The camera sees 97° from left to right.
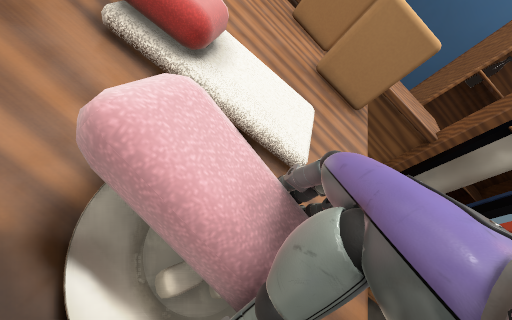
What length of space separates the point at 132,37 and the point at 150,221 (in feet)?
0.735

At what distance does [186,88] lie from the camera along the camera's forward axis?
0.134 m

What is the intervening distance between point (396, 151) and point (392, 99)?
15.78 inches

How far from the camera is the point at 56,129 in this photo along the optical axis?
17.6 cm

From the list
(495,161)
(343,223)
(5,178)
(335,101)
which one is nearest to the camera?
(343,223)

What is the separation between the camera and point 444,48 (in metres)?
2.257

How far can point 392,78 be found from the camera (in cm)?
54.4

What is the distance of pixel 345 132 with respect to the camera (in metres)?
0.511

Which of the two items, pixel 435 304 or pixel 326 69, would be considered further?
pixel 326 69

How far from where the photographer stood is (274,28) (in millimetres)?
587

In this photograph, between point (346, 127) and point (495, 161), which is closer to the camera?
point (346, 127)

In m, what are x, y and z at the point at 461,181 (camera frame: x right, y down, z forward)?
(1.377, 0.144, 1.527)

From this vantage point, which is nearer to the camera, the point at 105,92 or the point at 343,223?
the point at 343,223

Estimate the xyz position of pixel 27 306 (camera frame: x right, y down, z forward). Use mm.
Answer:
(-124, 80, 124)

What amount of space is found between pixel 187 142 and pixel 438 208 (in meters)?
0.102

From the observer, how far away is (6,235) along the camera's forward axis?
0.133 metres

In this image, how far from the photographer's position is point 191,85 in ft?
0.455

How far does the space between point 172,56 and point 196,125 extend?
17.5cm

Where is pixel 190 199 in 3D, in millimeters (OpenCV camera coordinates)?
(-31, 19, 107)

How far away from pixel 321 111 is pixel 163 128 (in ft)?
1.431

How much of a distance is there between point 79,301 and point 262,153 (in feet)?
0.743

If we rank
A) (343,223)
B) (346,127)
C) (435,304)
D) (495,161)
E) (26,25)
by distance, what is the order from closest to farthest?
1. (435,304)
2. (343,223)
3. (26,25)
4. (346,127)
5. (495,161)

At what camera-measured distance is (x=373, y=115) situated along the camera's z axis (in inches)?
58.94
